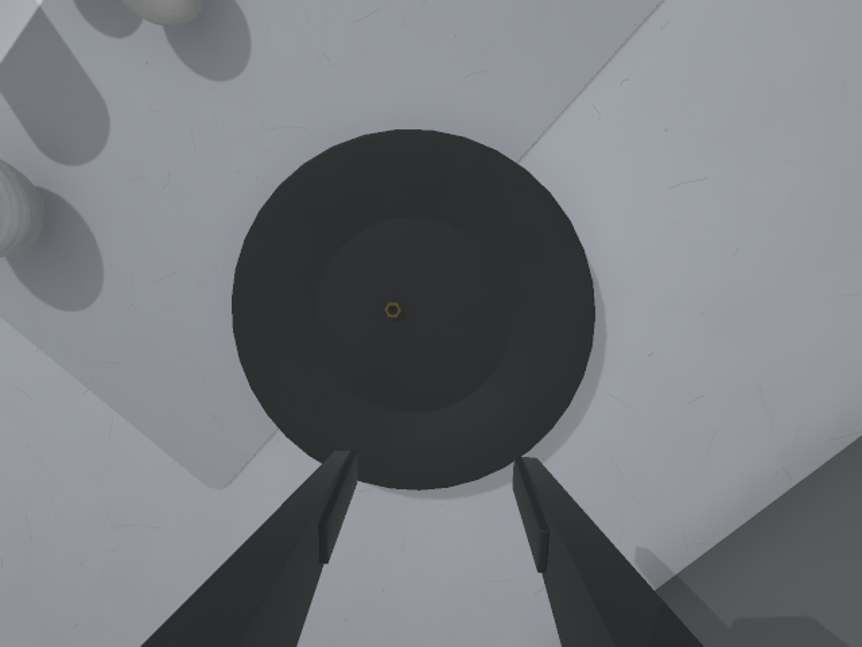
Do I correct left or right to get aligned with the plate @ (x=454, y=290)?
Relative to the gripper, the plate @ (x=454, y=290) is on the right.
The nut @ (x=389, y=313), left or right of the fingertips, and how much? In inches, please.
Measured left/right from the fingertips, the nut @ (x=389, y=313) sits 1.3 in to the left.
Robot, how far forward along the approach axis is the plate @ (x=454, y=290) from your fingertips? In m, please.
The forward distance from the fingertips along the approach axis to the plate @ (x=454, y=290) is 0.150 m.
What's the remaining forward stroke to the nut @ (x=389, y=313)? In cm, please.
The forward offset of the nut @ (x=389, y=313) from the gripper's fingertips along the approach axis is 14.8 cm.
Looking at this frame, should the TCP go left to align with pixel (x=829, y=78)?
no
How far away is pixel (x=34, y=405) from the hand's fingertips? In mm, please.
The distance from the fingertips to pixel (x=34, y=405) is 351 mm.
